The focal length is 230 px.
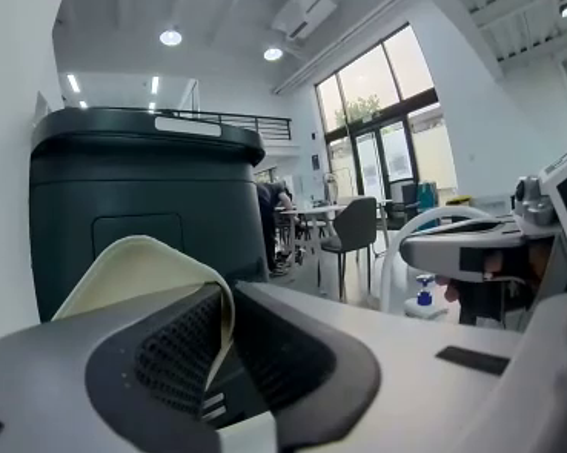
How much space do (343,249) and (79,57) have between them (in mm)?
7089

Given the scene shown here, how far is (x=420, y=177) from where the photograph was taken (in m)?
5.115

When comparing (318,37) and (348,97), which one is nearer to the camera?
(318,37)

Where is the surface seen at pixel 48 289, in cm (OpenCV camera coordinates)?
(-35.2, 12.7, 25.5)

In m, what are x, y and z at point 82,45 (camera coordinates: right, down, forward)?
(-4.892, -4.378, 3.164)

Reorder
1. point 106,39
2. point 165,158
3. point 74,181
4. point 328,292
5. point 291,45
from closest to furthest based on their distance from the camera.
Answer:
point 74,181 < point 165,158 < point 328,292 < point 106,39 < point 291,45

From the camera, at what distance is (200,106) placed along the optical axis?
578.3 centimetres

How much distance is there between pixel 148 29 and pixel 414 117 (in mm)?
7076

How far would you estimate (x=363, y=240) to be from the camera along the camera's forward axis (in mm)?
1984

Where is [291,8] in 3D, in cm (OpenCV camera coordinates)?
(48.6, -488.0, 391.7)

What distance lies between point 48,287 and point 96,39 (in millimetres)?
6986

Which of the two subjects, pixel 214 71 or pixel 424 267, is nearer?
pixel 424 267

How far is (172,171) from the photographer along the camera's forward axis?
386 mm

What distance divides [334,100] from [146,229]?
7113 millimetres

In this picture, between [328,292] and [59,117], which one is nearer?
[59,117]

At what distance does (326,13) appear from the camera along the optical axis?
4139mm

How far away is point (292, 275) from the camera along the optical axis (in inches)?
109.60

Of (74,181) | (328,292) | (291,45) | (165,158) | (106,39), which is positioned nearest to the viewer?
(74,181)

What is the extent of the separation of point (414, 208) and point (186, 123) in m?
2.999

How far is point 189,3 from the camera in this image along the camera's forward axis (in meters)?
3.471

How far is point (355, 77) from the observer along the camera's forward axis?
5.557 m

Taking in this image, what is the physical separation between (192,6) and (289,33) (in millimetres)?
2583

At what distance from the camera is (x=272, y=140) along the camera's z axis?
6.728 metres
